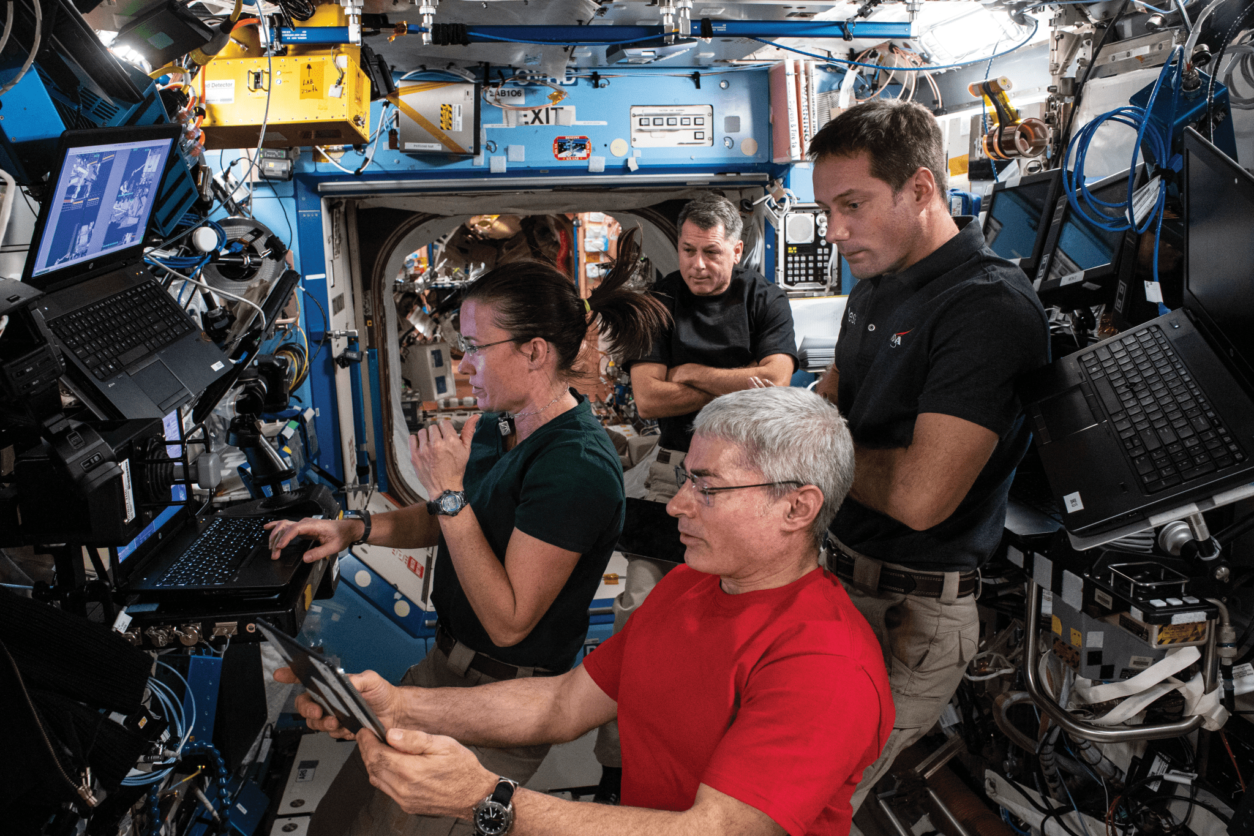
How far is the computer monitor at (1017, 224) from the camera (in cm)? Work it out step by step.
Edges: (1058, 170), (1027, 276)
Real size ~ 38.9 cm
Apparent size = sqrt((1058 - 1027)**2 + (276 - 170)**2) = 110 px
Focal length ~ 800 px
Depth = focal length * real size / apparent size = 800 * 38.9 / 110 = 282.9 cm
